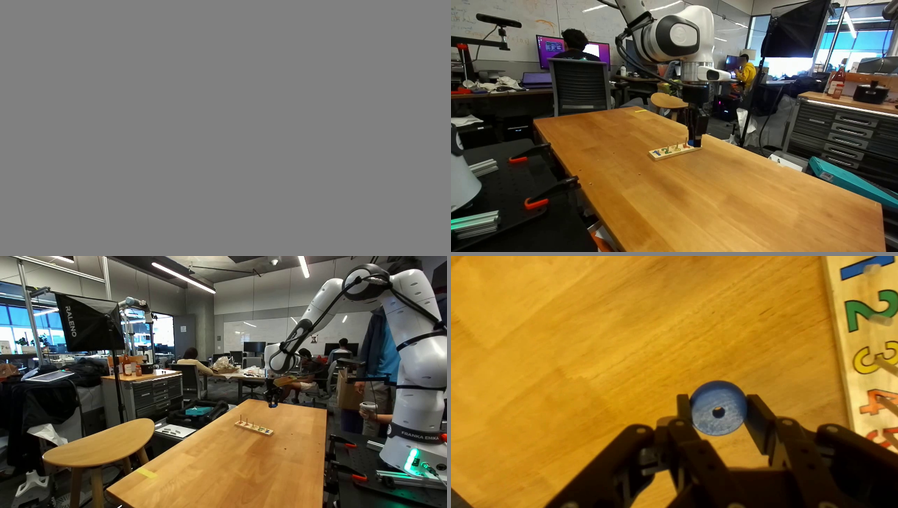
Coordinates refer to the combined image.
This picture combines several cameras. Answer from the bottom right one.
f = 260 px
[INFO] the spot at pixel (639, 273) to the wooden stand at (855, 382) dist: 0.225 m
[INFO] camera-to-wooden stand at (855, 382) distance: 0.240 m
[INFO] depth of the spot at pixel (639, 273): 0.233 m
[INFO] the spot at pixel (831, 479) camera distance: 0.082 m
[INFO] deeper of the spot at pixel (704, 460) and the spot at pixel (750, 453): the spot at pixel (750, 453)
